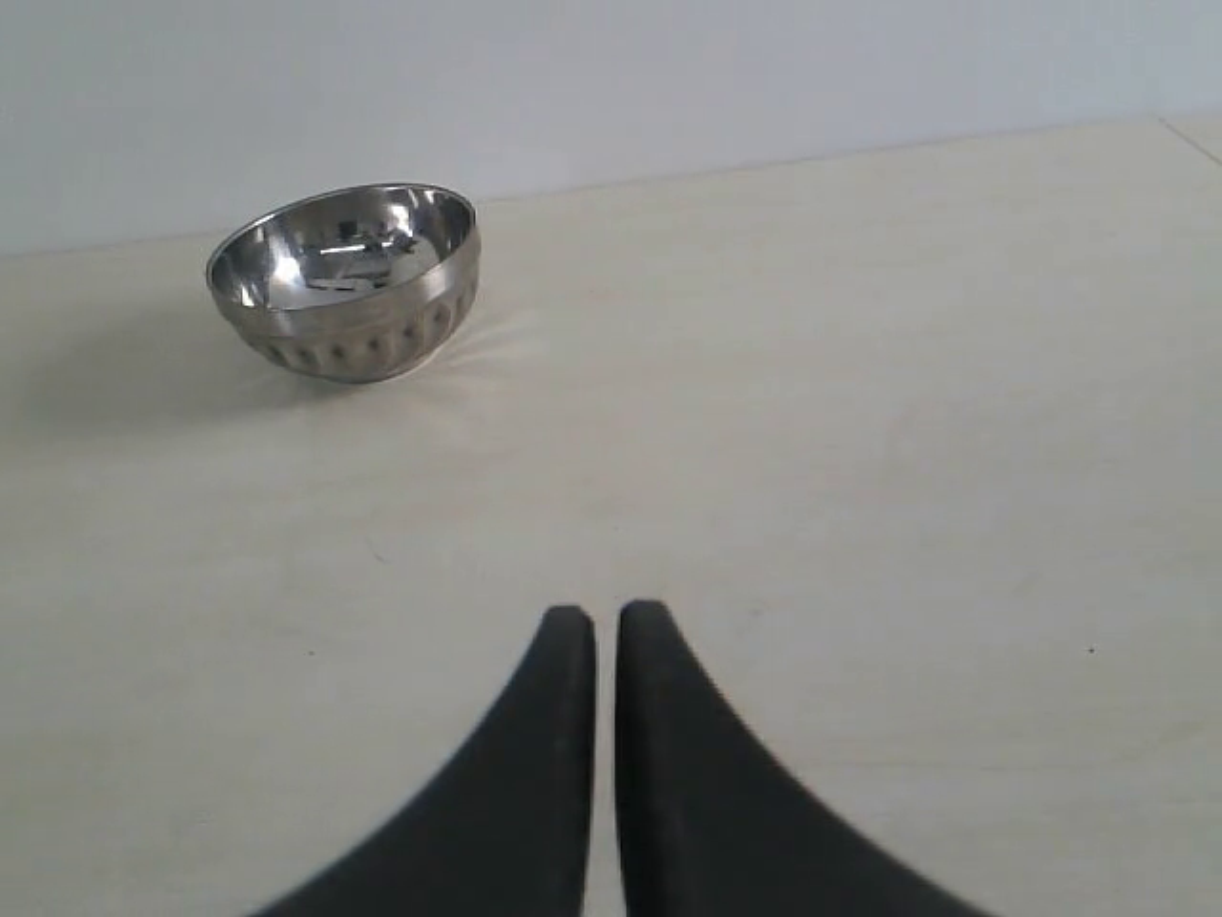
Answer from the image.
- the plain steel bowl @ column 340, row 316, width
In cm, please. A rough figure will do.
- roughly 12 cm
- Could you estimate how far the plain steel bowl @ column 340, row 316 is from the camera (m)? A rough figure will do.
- roughly 0.42 m
